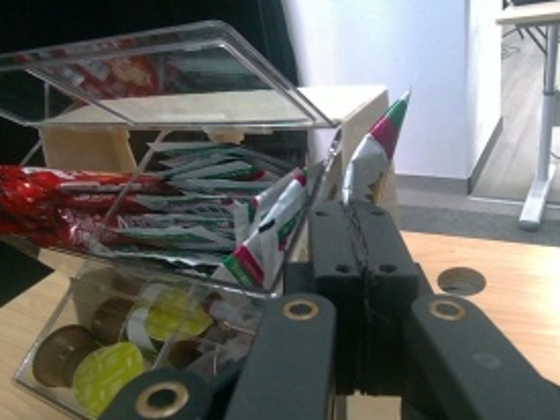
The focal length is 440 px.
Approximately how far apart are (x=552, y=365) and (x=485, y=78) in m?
1.820

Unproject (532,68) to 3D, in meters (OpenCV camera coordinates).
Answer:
(1.898, -1.065, 3.195)

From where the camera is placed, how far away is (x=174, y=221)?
0.253 meters

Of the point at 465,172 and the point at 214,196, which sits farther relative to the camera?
the point at 465,172

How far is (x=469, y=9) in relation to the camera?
1.542m

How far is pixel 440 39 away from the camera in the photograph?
1.598 m

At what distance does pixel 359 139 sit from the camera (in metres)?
0.233

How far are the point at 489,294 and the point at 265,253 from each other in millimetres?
318

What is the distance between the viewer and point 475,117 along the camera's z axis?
5.864 feet

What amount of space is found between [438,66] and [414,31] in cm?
15.9

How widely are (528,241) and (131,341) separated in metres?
1.509

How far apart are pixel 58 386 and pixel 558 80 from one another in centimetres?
191.5

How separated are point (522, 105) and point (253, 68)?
2884mm

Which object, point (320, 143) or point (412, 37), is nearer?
point (320, 143)

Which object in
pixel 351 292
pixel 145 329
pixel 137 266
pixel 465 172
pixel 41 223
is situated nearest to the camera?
pixel 351 292

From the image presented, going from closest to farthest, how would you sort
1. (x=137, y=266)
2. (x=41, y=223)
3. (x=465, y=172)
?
(x=137, y=266) → (x=41, y=223) → (x=465, y=172)

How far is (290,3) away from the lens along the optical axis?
1.800 meters

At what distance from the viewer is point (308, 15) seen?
1792 millimetres

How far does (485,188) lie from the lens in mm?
1818

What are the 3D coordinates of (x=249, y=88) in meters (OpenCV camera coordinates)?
(-0.013, -0.051, 0.189)

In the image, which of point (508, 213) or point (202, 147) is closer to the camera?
point (202, 147)

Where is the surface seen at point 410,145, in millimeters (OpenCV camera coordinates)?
(558, -274, 1859)

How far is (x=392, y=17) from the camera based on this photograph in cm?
163.8
